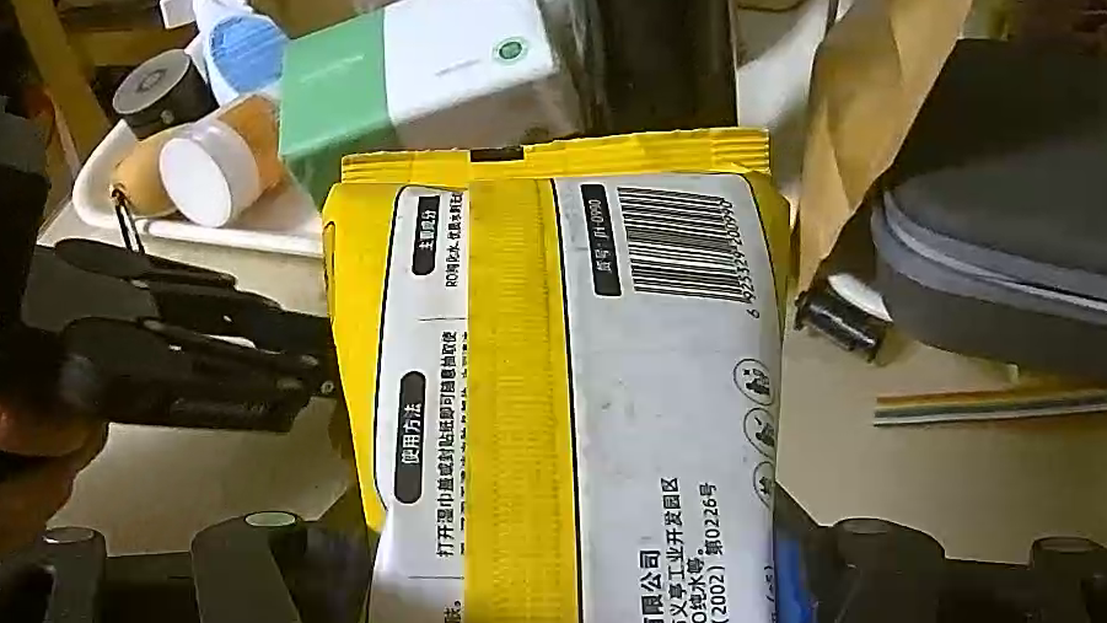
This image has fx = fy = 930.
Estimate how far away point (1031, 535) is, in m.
0.30
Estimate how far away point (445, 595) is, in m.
0.10
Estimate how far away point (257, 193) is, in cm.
46.2
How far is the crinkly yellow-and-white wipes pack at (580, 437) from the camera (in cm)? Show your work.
True span ≈ 5.3 cm
Endpoints: (354, 444), (777, 431)
Span in the image = √((777 − 354)² + (444 − 431)²) = 423 px
Depth = focal length × true span / span in the image = 930 × 5.3 / 423 = 11.7 cm
